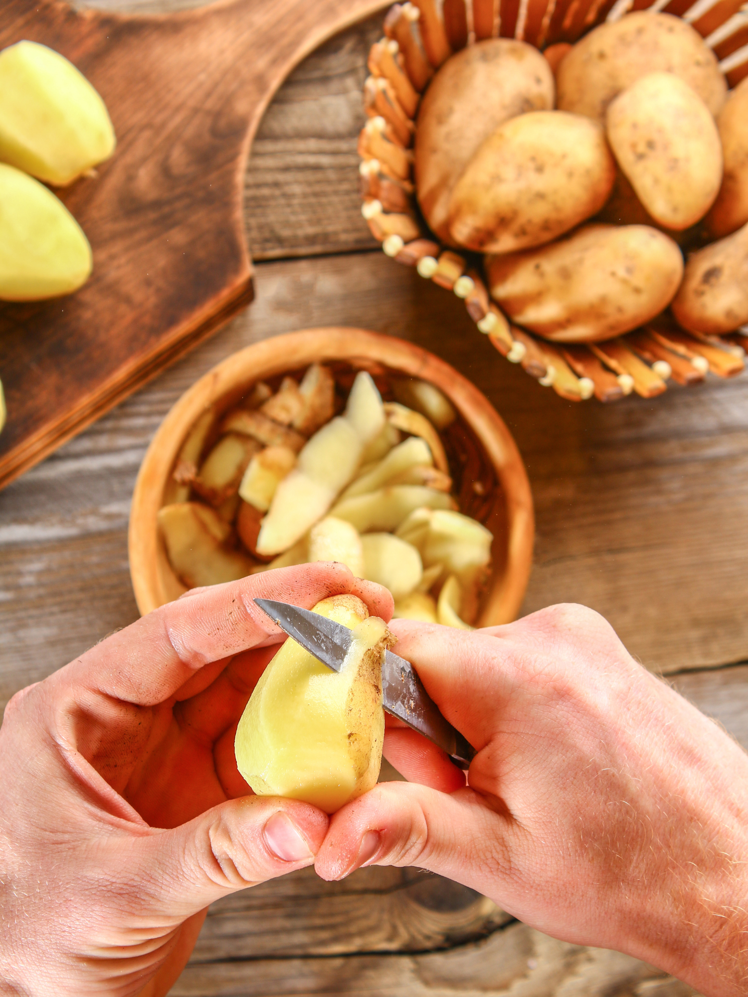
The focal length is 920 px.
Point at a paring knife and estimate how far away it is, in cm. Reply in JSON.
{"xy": [392, 675], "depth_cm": 32.1}
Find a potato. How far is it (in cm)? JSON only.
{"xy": [318, 717], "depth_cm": 27.9}
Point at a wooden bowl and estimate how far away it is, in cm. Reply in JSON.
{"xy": [350, 354], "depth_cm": 43.1}
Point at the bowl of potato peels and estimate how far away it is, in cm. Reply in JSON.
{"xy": [338, 477], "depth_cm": 43.2}
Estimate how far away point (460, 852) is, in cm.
31.9
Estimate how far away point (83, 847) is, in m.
0.310
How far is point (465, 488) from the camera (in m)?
0.465
